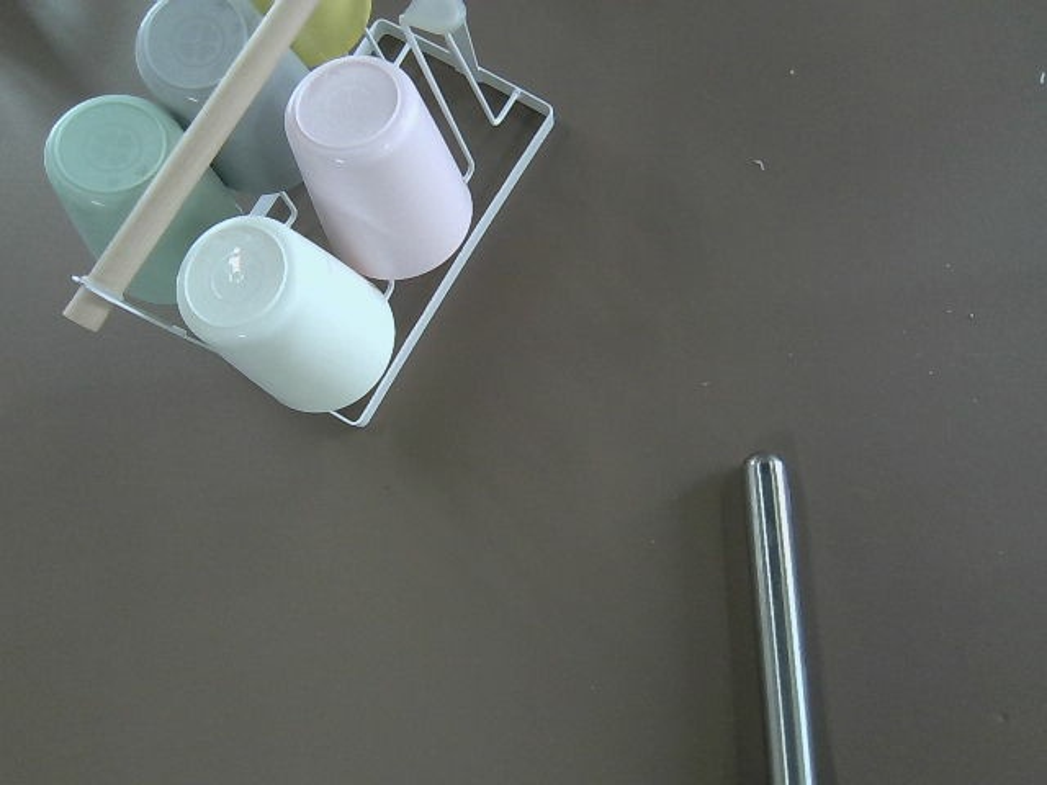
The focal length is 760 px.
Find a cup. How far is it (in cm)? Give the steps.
Pixel: (386, 187)
Edge pixels: (328, 62), (424, 272)
Size in pixels = sqrt((424 - 328)^2 + (272 - 62)^2) = 231 px
Real size ≈ 10.2 cm
Depth = focal length * real size / size in pixels = 760 * 10.2 / 231 = 33.6 cm
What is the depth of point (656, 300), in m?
0.46
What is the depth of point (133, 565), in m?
0.46
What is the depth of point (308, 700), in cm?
44.1
